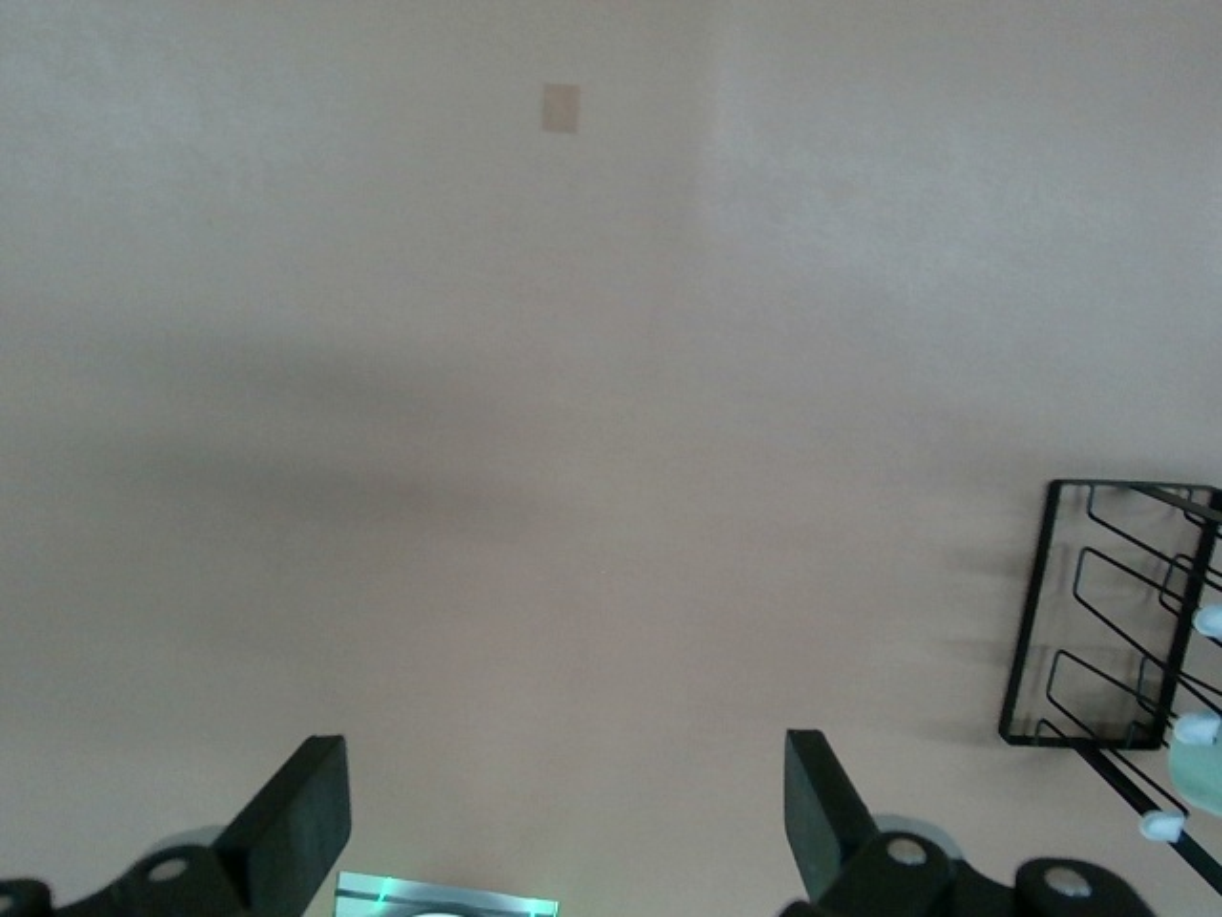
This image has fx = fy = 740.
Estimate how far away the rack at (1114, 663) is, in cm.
55.8
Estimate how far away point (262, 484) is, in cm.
55.1
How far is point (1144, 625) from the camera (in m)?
0.588
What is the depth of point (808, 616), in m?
0.584
